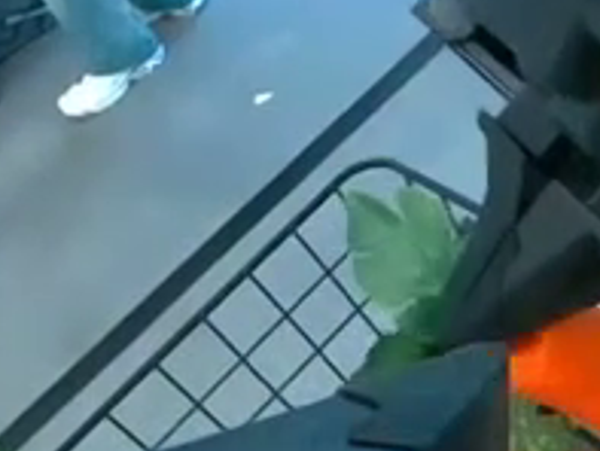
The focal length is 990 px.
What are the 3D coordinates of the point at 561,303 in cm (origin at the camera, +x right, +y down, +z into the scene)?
(7.7, 2.3, 28.0)

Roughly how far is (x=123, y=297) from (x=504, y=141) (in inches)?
74.06

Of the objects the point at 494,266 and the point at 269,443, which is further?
the point at 494,266

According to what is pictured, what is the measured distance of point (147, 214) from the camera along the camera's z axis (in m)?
2.256

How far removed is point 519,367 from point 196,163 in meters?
2.016

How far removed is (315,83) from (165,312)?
2.024ft

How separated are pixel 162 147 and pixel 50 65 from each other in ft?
2.298

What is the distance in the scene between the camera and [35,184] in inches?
100.86

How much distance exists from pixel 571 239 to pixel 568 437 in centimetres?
18.5

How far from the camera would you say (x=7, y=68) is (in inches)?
118.93

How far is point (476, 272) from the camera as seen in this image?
11.59 inches

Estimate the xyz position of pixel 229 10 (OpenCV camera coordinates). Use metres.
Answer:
(-0.168, -0.557, 2.649)

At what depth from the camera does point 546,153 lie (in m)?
0.279

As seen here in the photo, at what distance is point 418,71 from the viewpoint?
209.1cm

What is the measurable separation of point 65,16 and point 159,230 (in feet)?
1.740

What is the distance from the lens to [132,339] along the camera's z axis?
202.0cm

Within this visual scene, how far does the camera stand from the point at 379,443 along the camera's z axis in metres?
0.066

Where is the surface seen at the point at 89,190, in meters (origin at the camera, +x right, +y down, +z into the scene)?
(-0.468, -0.081, 2.424)

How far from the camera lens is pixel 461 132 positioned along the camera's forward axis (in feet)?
6.318
